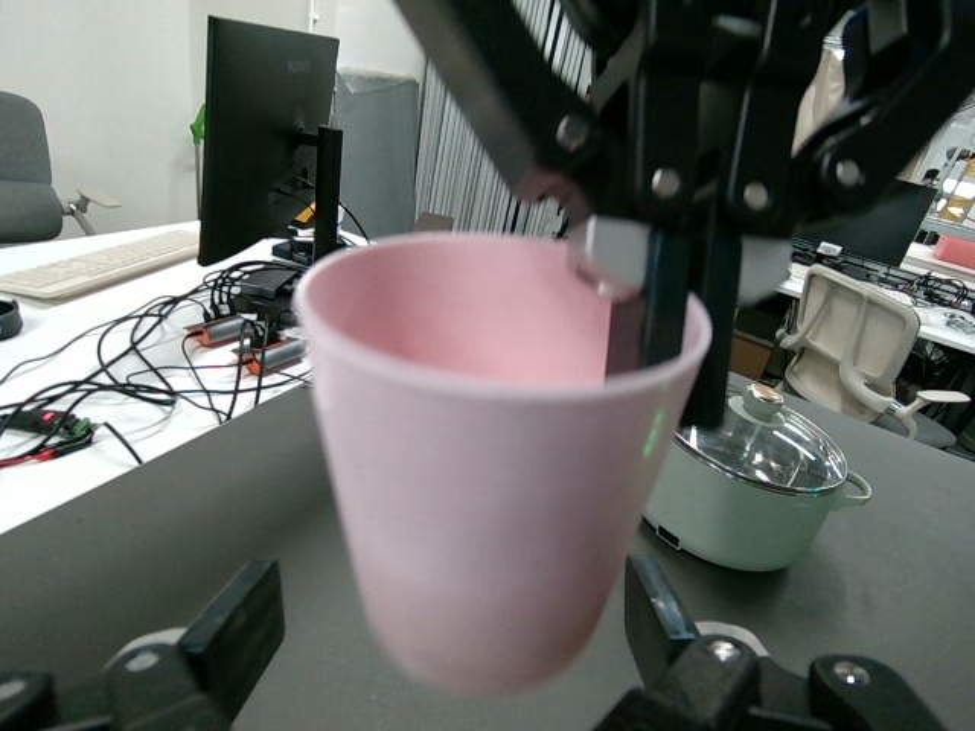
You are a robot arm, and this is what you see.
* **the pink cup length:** 4 inches
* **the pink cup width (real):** 3 inches
